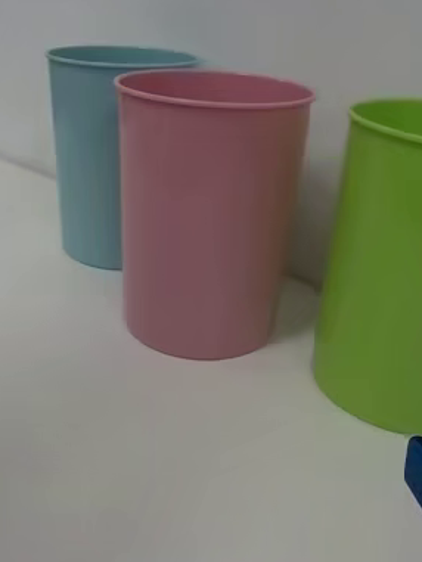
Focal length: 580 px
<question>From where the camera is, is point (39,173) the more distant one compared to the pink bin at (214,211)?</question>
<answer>yes</answer>
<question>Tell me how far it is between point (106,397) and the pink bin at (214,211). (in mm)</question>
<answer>169 millimeters</answer>
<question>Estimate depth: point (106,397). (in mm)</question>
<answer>456 millimeters</answer>
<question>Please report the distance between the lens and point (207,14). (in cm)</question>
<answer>64.1 centimeters</answer>
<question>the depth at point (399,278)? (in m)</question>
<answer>0.399 meters</answer>
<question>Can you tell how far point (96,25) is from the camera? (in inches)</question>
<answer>29.6 inches</answer>
